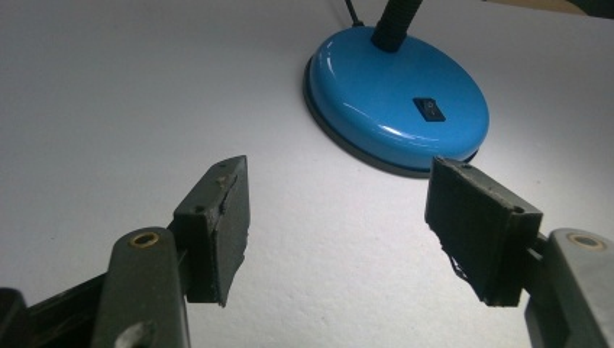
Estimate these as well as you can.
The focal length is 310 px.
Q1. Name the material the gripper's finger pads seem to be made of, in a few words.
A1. Dark rubber or foam

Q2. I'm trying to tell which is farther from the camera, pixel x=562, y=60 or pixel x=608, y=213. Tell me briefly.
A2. Pixel x=562, y=60 is the more distant one.

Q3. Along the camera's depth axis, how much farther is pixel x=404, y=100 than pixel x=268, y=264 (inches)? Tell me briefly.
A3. Around 2.4 inches, I think.

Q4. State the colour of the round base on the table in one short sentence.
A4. The round base is blue.

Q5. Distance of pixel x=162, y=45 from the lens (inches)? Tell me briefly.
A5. The depth is 8.8 inches.

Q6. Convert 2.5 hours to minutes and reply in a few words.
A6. 150 minutes

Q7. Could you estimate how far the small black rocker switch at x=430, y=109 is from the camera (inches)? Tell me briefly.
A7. Maybe 8.2 inches.

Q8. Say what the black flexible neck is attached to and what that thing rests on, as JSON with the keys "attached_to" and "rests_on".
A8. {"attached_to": "round lamp-like base", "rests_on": "pale tabletop"}

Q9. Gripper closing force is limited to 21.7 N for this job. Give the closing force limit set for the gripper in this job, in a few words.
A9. 21.7 N

